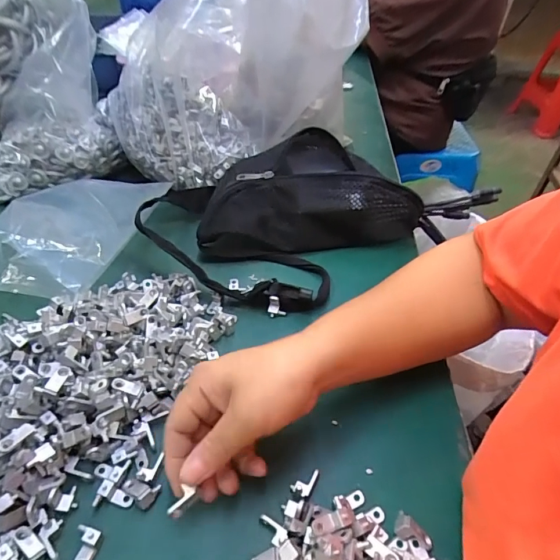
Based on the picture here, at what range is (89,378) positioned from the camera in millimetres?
308

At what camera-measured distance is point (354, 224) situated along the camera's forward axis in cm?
44.5

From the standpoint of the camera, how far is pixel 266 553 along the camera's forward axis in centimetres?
25.2

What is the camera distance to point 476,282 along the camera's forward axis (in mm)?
312

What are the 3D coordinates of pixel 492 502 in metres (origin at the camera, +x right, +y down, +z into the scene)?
(0.113, 0.118, 0.218)

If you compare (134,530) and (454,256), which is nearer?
(134,530)

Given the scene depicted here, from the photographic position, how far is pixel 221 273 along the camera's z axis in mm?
454

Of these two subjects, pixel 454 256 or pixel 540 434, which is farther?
pixel 454 256

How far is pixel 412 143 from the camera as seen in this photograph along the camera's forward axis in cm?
102.5

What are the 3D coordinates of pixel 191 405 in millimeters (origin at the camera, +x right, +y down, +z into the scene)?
(-57, 80, 263)

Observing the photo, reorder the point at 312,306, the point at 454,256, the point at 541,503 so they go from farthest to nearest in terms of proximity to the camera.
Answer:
the point at 312,306 > the point at 454,256 > the point at 541,503

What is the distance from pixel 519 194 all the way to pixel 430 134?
0.820m

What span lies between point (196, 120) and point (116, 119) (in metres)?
0.110

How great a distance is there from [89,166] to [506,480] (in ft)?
1.763

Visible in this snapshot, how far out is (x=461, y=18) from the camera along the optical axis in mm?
776

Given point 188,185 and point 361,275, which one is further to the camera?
point 188,185

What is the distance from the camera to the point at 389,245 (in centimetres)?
48.0

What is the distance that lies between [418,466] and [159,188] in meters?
0.414

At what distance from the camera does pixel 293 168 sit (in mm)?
477

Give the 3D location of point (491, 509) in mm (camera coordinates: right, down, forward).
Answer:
(112, 122, 218)

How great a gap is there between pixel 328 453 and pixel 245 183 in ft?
0.962

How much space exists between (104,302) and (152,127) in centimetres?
26.8

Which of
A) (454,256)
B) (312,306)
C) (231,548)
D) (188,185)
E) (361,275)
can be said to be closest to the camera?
(231,548)
